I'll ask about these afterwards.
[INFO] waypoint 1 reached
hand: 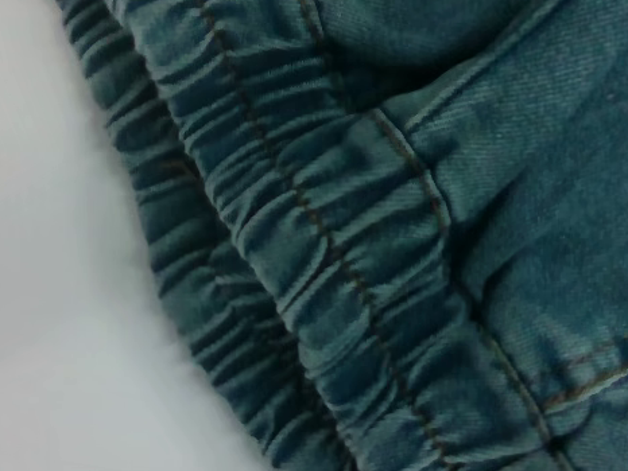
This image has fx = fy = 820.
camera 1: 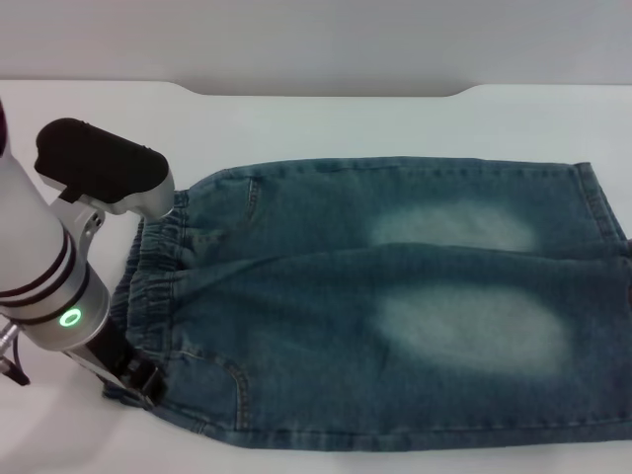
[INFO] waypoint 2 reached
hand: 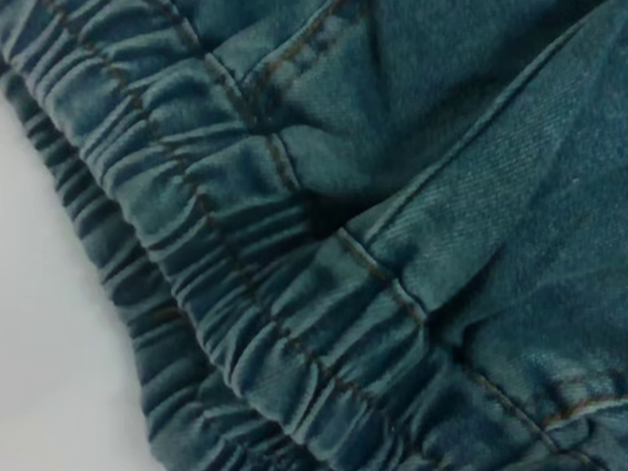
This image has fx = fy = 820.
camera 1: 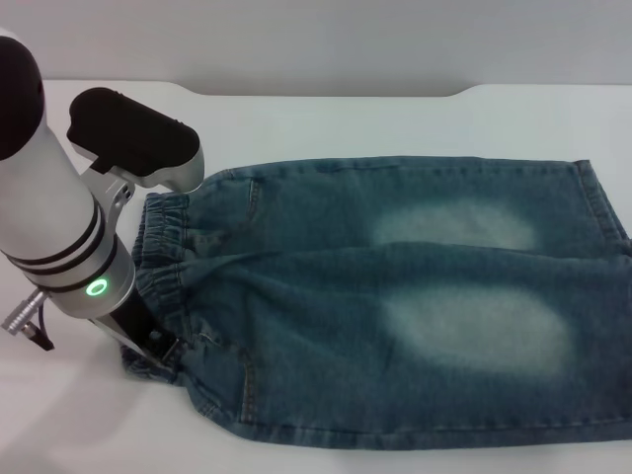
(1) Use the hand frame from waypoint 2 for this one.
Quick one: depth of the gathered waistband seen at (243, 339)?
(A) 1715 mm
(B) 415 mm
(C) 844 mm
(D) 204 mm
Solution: (D) 204 mm
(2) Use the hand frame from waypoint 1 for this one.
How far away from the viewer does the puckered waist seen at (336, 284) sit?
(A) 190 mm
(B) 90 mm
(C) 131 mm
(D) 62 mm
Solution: (A) 190 mm
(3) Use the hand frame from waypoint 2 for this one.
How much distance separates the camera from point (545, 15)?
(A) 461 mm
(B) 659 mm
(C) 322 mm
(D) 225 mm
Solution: (D) 225 mm
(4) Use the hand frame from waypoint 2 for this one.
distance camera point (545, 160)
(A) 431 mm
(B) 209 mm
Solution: (B) 209 mm
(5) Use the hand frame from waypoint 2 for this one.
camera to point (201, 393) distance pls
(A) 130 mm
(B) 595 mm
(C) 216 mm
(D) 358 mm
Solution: (C) 216 mm
